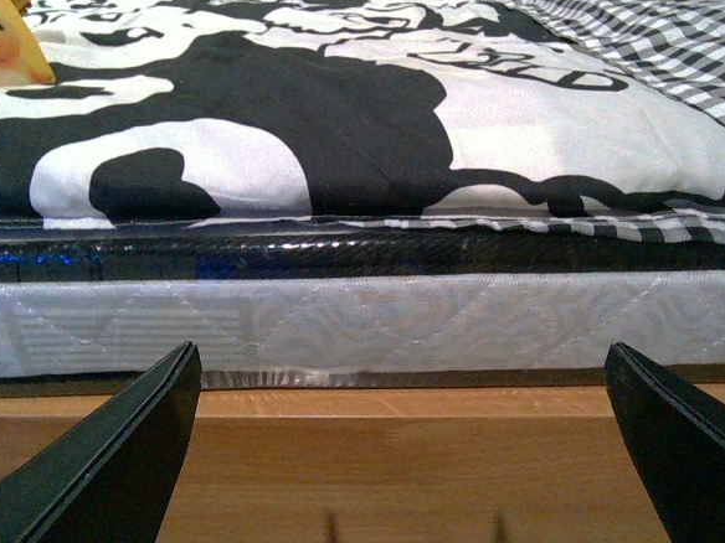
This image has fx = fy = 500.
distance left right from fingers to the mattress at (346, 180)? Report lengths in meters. Left 0.013 m
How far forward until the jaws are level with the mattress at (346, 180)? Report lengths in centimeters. Roughly 12.7 cm
